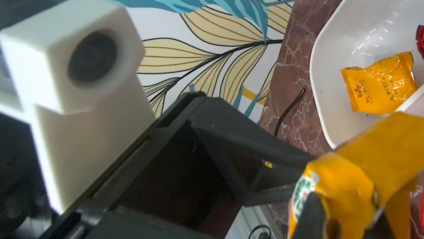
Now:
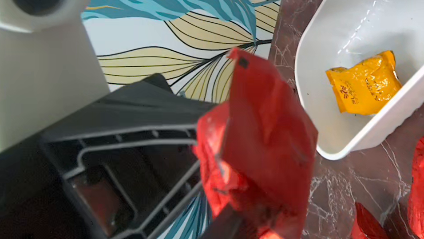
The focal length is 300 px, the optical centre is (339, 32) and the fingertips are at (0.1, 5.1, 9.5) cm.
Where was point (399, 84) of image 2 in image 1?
[416, 85]
